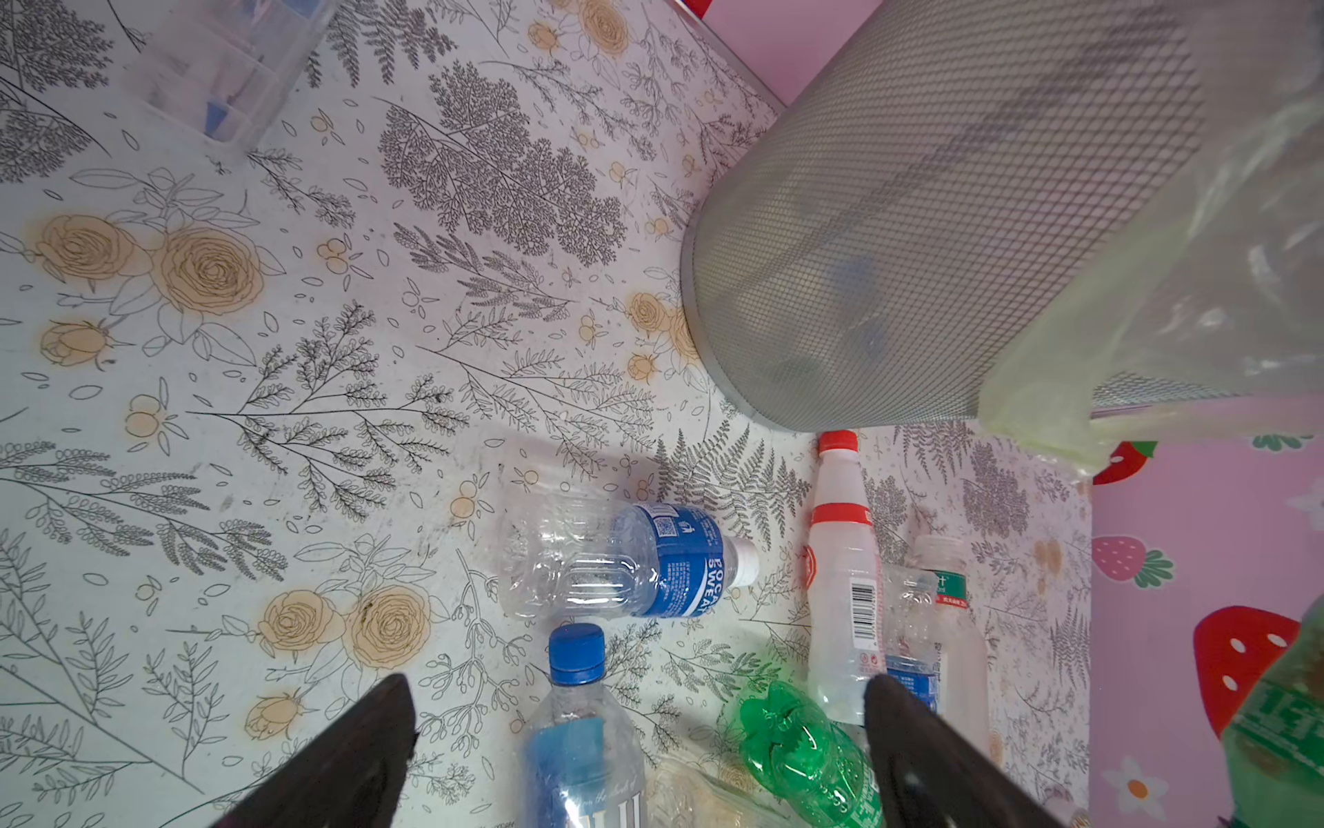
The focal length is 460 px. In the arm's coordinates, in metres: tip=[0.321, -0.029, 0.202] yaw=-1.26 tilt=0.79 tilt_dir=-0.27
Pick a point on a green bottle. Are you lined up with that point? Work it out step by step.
Green bottle: pixel (797, 751)
Going straight down, the gripper lands at: (470, 586)
Error right in the picture ~ 0.197 m
Error up in the picture ~ -0.103 m
Picture right, in the arm's axes = (cos(yaw), sin(yaw)) = (cos(-1.26), sin(-1.26)) = (0.306, -0.952)
Picture up, in the arm's axes = (-sin(yaw), cos(yaw)) = (0.952, 0.306)
Move = error right * picture right + error up * picture up = 0.197 * (0.306, -0.952) + (-0.103) * (0.952, 0.306) = (-0.038, -0.219) m
Goal = tip + move = (0.321, -0.029) + (-0.038, -0.219) = (0.283, -0.248) m
Distance to move = sqrt((-0.038)**2 + (-0.219)**2) = 0.222 m
Lined up (within 0.02 m)? 0.222 >= 0.02, so no
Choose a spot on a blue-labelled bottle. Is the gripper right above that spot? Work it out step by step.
Blue-labelled bottle: pixel (655, 556)
Going straight down, the gripper lands at: (470, 586)
Error right in the picture ~ 0.084 m
Error up in the picture ~ 0.016 m
Picture right, in the arm's axes = (cos(yaw), sin(yaw)) = (cos(-1.26), sin(-1.26)) = (0.306, -0.952)
Picture up, in the arm's axes = (-sin(yaw), cos(yaw)) = (0.952, 0.306)
Move = error right * picture right + error up * picture up = 0.084 * (0.306, -0.952) + 0.016 * (0.952, 0.306) = (0.041, -0.075) m
Goal = tip + move = (0.321, -0.029) + (0.041, -0.075) = (0.362, -0.104) m
Distance to move = sqrt(0.041**2 + (-0.075)**2) = 0.085 m
Lined up (within 0.02 m)? 0.085 >= 0.02, so no
